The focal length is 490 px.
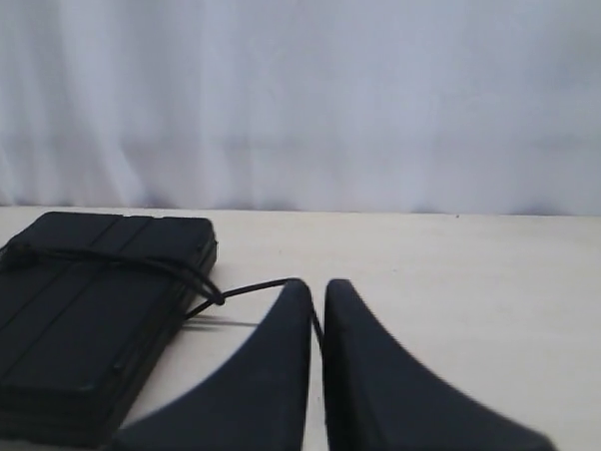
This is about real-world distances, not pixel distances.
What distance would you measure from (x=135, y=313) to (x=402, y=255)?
13.37 inches

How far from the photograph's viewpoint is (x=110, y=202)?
78.8 cm

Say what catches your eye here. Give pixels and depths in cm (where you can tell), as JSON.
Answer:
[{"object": "case", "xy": [75, 322], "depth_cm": 42.1}, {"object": "cord", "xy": [259, 286]}]

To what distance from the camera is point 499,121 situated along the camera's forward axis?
2.169ft

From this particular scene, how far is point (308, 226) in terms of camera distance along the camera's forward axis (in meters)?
0.72

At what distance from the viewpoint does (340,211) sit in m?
0.76

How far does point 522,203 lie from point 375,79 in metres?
0.28

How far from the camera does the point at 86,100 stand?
718mm

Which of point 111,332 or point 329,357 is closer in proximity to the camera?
point 329,357

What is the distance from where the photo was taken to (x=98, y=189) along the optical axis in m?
0.78

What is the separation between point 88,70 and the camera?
27.47 inches

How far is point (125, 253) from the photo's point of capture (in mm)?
508

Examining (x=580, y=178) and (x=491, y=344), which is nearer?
(x=491, y=344)

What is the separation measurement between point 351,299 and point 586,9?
2.116ft

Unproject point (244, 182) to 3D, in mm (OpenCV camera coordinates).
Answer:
(-87, -67, 758)

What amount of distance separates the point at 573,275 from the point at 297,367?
23.36 inches

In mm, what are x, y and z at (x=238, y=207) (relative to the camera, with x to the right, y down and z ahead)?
(-99, -29, 780)

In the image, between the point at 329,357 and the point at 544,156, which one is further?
the point at 544,156
